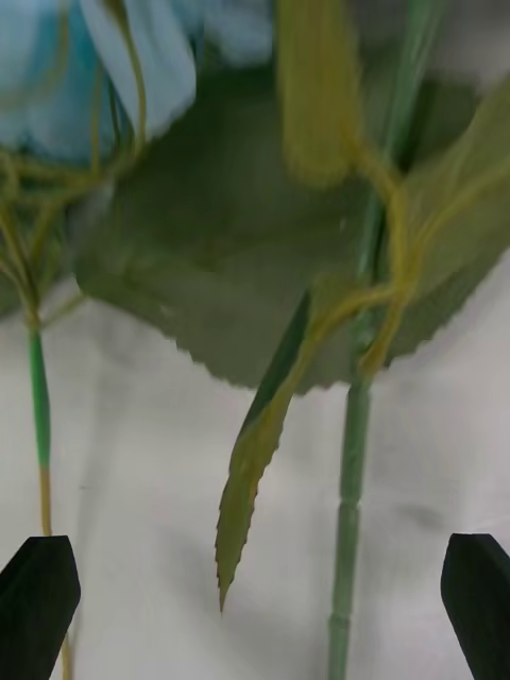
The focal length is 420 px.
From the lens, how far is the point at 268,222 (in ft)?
0.353

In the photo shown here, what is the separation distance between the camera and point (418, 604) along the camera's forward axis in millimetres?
116

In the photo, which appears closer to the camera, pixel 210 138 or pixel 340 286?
pixel 340 286

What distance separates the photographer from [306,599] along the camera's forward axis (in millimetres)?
127

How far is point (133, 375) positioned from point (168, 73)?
0.087 meters

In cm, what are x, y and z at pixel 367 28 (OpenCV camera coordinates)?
(2.8, -7.5, 9.8)

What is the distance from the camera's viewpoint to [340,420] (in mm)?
115

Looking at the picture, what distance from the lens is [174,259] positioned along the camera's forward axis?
115 mm

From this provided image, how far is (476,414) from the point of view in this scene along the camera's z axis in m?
0.104

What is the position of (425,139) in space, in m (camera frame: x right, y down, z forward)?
(0.035, -0.040, 0.083)

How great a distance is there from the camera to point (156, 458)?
13.6 centimetres

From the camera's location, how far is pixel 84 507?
0.149 meters

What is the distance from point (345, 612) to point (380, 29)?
15.6 cm

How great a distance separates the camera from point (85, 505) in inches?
5.86

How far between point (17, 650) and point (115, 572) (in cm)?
7.7

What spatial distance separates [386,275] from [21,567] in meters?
0.102

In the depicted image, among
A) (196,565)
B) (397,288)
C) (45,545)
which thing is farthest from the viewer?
(196,565)

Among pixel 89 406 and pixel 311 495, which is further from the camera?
pixel 89 406

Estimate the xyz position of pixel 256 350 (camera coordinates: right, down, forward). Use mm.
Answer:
(2, 2, 117)

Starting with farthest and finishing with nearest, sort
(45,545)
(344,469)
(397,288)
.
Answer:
(344,469)
(45,545)
(397,288)

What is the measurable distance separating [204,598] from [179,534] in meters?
0.023

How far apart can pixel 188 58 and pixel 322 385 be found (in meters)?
0.080

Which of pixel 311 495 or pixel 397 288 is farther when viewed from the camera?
pixel 311 495
